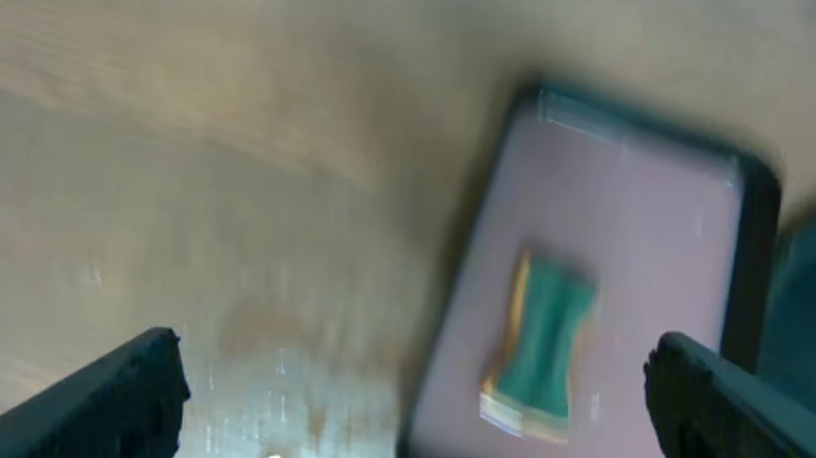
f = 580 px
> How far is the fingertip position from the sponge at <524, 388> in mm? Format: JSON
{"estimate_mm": 286}
